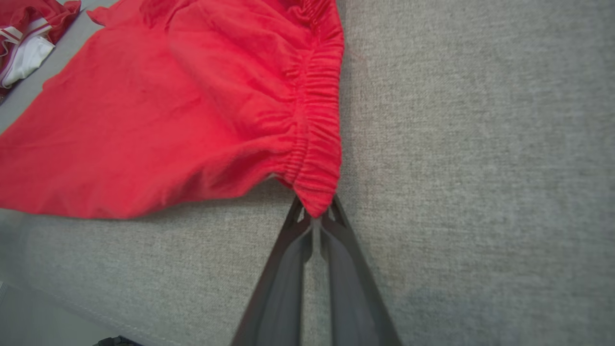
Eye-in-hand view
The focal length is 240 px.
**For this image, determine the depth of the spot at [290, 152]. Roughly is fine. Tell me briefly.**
I'd estimate 99 mm.

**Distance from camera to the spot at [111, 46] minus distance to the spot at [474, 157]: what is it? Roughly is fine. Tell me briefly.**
The spot at [111, 46] sits 83 mm further back.

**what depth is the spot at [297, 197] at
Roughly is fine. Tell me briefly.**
97 mm or so.

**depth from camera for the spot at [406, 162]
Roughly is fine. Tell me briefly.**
Estimated at 95 mm.

